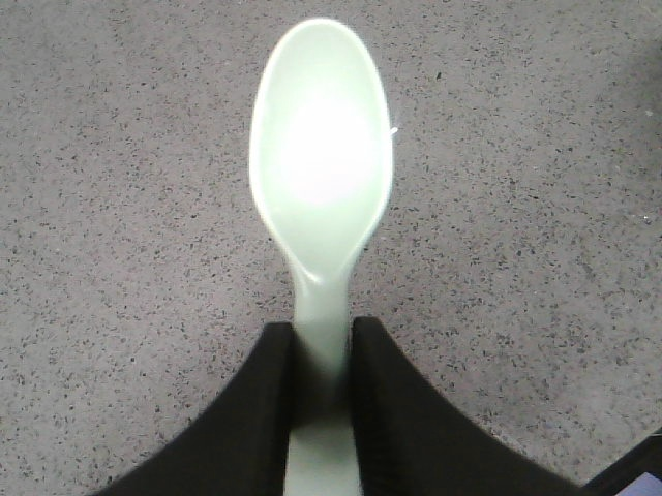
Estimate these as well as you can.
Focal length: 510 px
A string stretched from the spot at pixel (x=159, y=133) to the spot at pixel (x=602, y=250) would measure 29.8 cm.
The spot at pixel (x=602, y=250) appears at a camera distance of 30.5 cm.
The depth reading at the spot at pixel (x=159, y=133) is 36.7 cm.
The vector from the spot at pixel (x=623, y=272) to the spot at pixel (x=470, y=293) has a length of 8.8 cm.
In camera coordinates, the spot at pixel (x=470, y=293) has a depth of 30.2 cm.
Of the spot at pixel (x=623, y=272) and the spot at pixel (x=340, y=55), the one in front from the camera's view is the spot at pixel (x=340, y=55).
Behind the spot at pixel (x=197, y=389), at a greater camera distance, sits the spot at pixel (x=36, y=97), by 9.7 cm.
